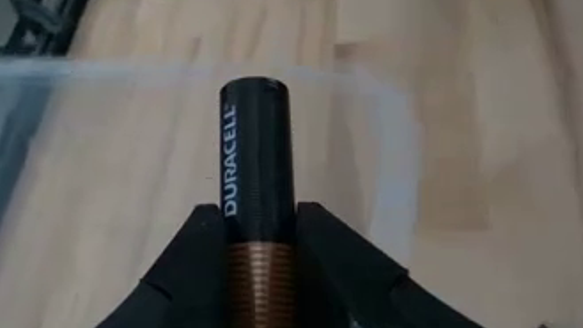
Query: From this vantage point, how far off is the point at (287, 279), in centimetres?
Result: 9.3 centimetres
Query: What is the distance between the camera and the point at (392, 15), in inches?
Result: 17.5 inches
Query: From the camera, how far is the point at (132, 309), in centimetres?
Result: 6.5 centimetres
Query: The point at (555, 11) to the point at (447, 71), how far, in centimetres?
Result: 8.2 centimetres
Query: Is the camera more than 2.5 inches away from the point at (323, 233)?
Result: Yes
